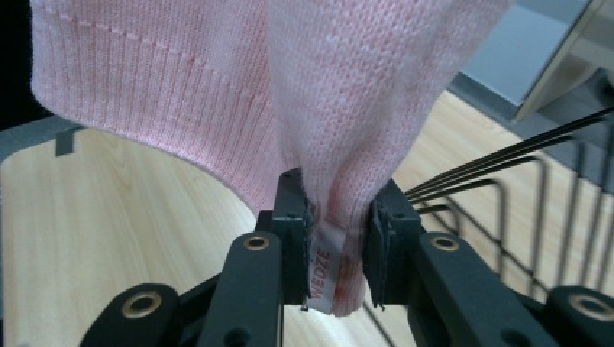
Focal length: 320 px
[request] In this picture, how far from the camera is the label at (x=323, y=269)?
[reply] ~0.099m
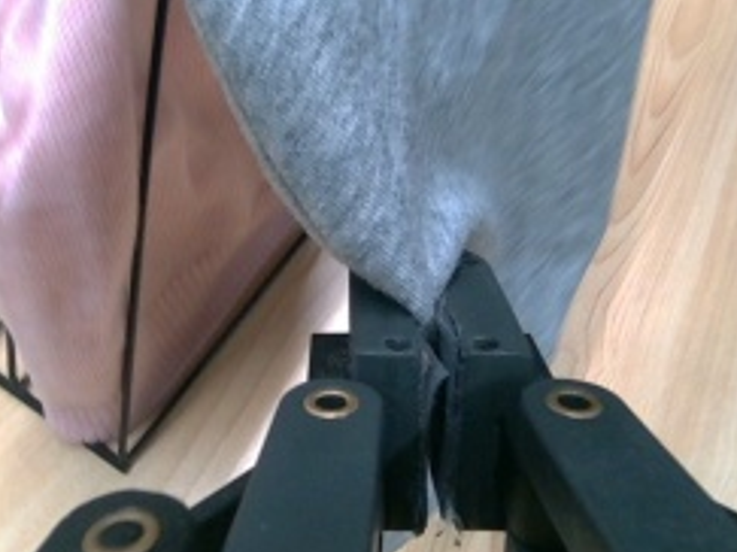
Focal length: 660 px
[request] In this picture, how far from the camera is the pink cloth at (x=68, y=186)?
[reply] ~0.162m
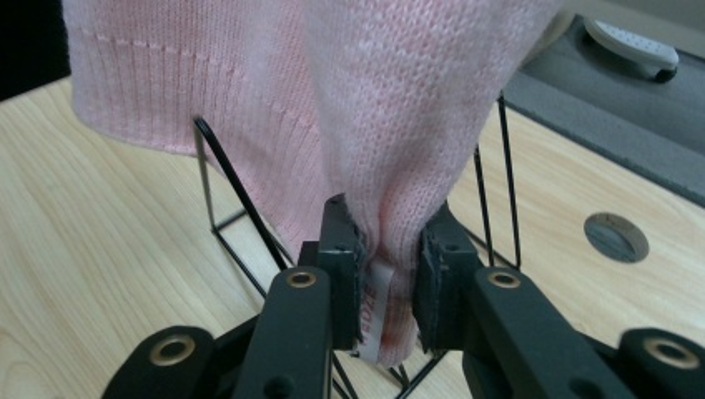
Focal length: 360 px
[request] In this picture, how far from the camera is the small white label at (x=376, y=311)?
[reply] ~0.099m
